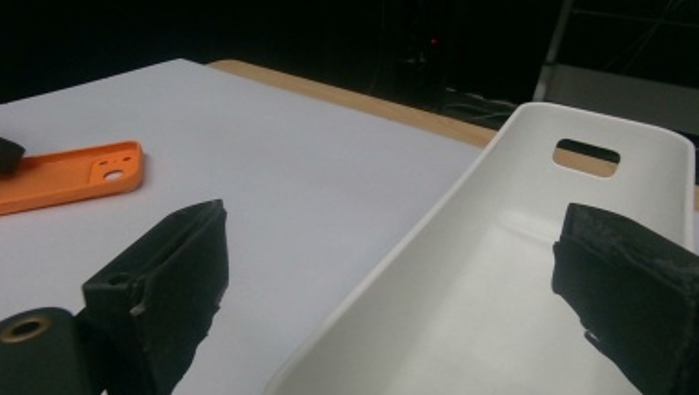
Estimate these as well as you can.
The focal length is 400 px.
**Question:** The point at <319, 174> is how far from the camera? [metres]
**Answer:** 0.37 m

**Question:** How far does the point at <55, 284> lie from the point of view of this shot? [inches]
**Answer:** 10 in

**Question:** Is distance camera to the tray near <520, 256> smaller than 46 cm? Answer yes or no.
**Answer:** Yes

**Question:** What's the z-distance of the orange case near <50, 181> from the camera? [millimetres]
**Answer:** 346 mm

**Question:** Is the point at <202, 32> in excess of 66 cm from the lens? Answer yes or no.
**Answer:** Yes

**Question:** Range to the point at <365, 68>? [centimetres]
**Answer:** 160 cm

